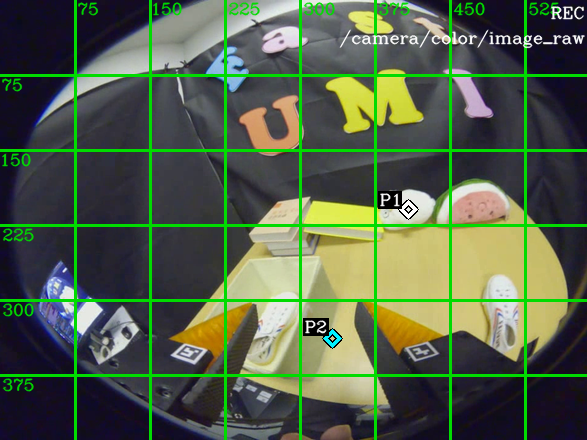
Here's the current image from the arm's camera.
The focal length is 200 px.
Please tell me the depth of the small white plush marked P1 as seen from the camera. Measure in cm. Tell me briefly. Roughly 55.3 cm from the viewpoint.
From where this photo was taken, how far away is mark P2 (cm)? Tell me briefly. The depth is 34.2 cm.
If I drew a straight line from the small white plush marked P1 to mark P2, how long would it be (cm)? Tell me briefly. approx 48.7 cm
